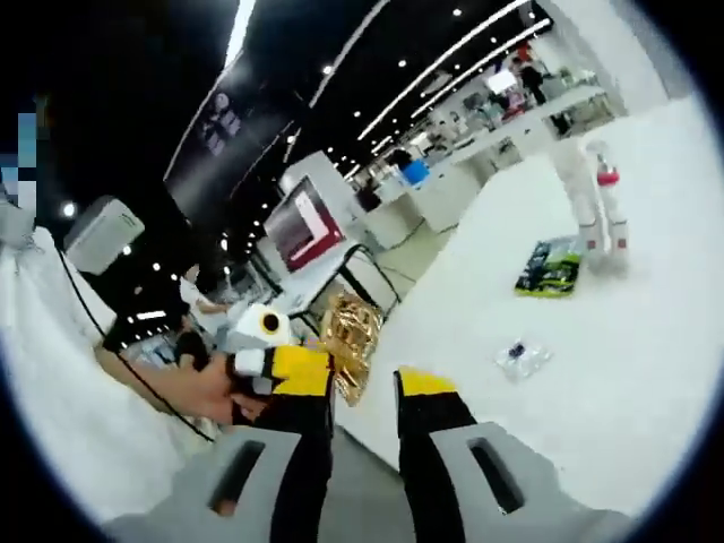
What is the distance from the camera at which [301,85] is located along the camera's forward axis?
2385 mm

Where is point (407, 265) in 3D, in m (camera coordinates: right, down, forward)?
(0.555, -0.031, 3.026)

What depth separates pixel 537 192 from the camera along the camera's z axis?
54.9 centimetres

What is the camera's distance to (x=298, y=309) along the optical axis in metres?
0.490

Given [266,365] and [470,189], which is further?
[470,189]

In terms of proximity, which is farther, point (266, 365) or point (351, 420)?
point (351, 420)

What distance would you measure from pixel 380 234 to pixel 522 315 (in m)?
3.685

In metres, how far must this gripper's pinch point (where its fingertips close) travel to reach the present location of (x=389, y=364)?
0.322

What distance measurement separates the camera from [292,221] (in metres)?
0.731

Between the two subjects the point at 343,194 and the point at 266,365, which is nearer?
the point at 266,365

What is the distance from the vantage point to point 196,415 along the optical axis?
21.0 centimetres

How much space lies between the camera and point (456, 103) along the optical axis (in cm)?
423.9

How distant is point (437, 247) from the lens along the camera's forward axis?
2.877 m

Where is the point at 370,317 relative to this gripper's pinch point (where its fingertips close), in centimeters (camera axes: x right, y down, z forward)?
(-0.8, -2.6, 1.4)

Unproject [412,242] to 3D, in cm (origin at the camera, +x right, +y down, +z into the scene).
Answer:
(74.5, -38.8, 365.5)

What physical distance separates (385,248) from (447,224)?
4.533 ft

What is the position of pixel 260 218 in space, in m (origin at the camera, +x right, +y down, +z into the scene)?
(-2.145, -1.012, 4.577)

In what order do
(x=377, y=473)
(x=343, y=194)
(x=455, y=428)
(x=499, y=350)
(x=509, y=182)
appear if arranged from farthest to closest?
(x=343, y=194), (x=509, y=182), (x=499, y=350), (x=377, y=473), (x=455, y=428)

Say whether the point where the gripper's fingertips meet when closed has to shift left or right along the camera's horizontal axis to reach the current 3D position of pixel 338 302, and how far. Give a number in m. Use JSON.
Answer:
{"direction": "left", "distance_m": 0.028}

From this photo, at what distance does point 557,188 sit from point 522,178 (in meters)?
0.278

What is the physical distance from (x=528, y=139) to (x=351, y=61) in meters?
2.646

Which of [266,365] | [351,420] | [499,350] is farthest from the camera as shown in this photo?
[351,420]

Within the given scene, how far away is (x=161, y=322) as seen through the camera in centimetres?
325.8

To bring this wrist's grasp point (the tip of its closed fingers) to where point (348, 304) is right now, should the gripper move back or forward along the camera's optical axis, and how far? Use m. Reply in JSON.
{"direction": "forward", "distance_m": 0.026}

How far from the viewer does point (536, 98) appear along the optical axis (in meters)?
2.345

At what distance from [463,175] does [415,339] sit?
2.637m

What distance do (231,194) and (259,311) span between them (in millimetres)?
555
